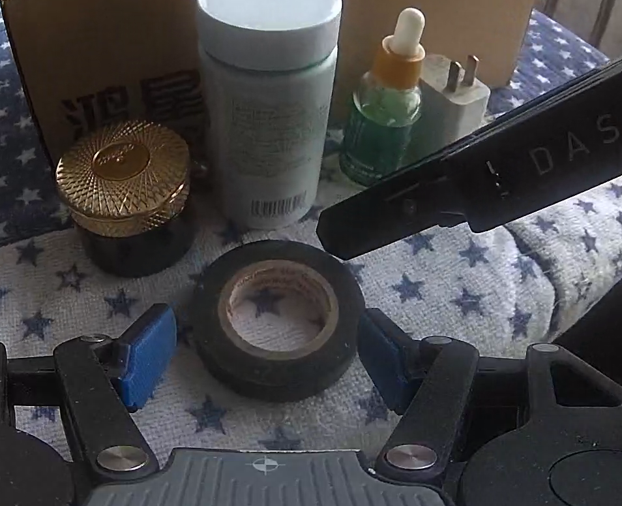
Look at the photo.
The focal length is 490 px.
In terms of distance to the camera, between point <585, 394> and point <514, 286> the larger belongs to point <514, 286>.
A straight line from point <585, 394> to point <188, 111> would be 21cm long.
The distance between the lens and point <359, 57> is 25cm.
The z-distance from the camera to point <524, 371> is 9cm.
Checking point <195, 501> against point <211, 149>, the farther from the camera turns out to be point <211, 149>.
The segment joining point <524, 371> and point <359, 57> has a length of 21cm.
